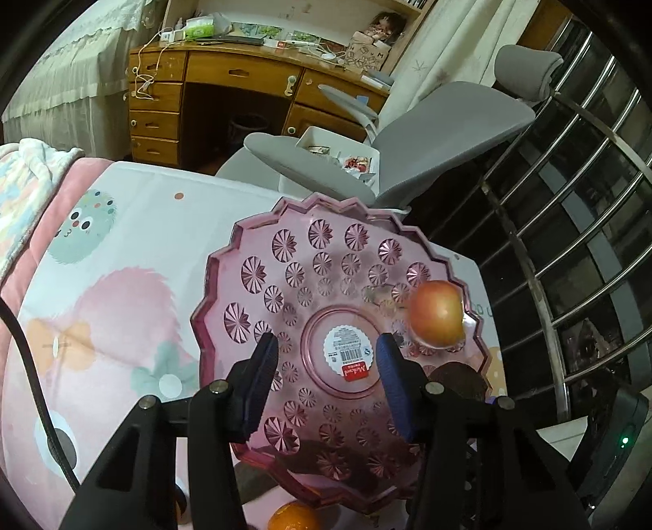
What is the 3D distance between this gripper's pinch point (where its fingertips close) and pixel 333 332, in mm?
111

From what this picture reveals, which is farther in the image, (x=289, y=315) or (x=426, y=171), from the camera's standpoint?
(x=426, y=171)

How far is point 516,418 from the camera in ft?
0.174

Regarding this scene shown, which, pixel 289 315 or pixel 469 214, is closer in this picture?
pixel 289 315

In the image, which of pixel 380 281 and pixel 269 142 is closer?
pixel 380 281

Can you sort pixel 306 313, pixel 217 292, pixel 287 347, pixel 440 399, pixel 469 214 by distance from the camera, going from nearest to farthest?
1. pixel 440 399
2. pixel 217 292
3. pixel 287 347
4. pixel 306 313
5. pixel 469 214

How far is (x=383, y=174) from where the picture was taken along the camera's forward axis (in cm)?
57.5

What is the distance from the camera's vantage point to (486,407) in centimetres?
6.5

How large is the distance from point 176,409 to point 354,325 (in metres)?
0.202

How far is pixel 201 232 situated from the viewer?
251 mm

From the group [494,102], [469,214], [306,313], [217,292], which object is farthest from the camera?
[469,214]

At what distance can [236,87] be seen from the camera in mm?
733

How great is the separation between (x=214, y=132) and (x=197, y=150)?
0.183 m

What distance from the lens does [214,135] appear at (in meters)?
1.222

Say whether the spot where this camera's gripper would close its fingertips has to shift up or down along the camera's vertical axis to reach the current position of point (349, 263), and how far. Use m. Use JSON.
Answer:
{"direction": "up", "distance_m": 0.048}

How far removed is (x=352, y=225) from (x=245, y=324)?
0.142m

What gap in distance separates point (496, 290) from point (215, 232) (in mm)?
591

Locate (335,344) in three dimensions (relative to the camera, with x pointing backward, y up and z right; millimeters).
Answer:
(-234, -64, 10)

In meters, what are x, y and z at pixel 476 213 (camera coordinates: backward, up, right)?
(-0.607, 0.180, 0.434)

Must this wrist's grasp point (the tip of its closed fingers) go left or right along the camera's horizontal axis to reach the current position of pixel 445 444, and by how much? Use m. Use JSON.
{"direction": "right", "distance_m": 0.033}

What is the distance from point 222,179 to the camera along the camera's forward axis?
304mm

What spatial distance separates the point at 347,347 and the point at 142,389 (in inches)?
7.69

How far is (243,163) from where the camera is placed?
63.4 centimetres

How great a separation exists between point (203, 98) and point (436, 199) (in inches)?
46.22

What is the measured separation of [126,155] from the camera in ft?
3.117

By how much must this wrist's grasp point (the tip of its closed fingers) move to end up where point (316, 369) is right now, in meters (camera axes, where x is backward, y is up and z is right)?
(-0.082, -0.048, -0.007)

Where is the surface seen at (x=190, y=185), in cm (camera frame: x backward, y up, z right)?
(-28.0, 12.0, -17.7)
